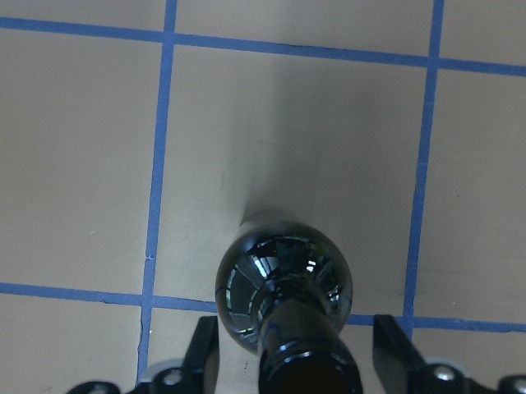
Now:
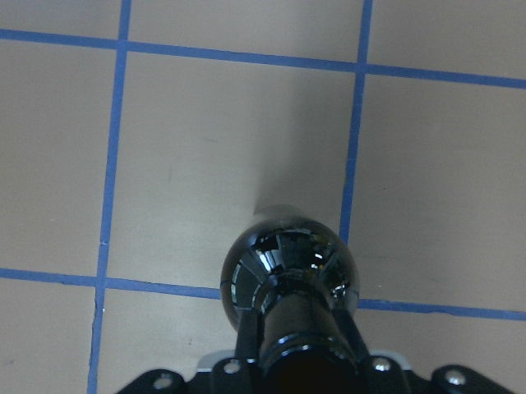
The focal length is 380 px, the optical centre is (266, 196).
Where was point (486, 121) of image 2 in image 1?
out of view
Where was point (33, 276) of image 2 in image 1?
[72, 294]
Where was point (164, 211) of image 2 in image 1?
[216, 222]
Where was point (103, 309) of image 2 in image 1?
[149, 331]
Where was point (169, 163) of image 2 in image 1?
[222, 169]
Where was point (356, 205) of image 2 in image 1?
[427, 214]
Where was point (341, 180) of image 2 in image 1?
[411, 186]
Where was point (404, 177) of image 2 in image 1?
[481, 183]
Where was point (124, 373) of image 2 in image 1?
out of view
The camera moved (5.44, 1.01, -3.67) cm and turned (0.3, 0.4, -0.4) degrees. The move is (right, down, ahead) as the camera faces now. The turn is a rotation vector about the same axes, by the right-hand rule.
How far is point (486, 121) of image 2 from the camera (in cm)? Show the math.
Match in image 1: out of view, so can't triangulate
Depth ≈ 39.0 cm
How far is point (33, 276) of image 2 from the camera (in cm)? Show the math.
Match in image 1: (72, 294)
Lens distortion: small
Corrected for the turn = (72, 294) rotated by (-0.3, -0.4, 0.4) degrees = (68, 295)
Parallax in x = 68 − 33 = 35 px
Pixels from centre = 68 − 266 = -198 px
Depth = (focal length × move right − pixels from centre × move ahead) / parallax = (380 × 5.44 − (-198) × (-3.67)) / 35 = (2067.2 − 726.66) / 35 = 1340.54 / 35 = 38.3 cm
